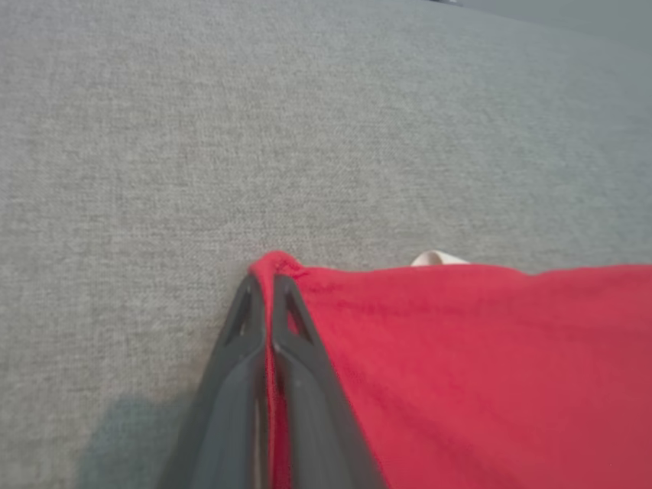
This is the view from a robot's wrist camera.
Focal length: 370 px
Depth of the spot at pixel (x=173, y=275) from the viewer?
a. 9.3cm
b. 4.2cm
a

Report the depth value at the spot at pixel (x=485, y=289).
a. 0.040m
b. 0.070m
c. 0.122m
c

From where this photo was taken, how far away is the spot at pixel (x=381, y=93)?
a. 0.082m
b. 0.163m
b

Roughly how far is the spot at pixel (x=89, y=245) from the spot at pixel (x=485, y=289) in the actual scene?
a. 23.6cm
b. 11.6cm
b

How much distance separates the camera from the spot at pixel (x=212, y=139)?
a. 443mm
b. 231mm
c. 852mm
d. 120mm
d

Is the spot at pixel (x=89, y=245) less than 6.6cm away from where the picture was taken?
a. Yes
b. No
b

